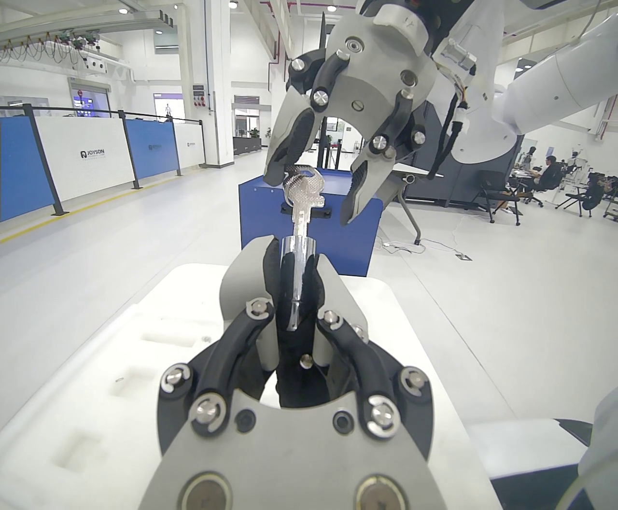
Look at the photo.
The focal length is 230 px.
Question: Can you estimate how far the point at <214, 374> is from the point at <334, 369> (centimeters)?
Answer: roughly 4.2 cm

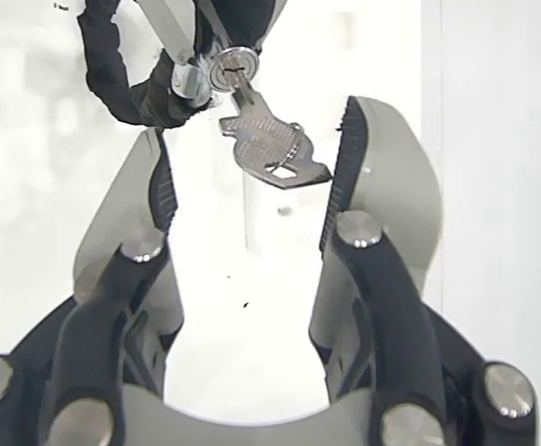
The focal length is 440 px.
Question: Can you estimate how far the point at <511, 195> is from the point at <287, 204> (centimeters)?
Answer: roughly 140.9 cm

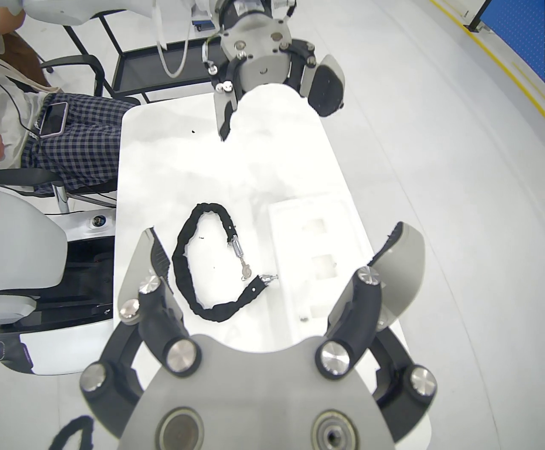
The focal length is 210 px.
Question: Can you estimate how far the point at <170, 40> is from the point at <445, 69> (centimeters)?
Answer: roughly 241.3 cm

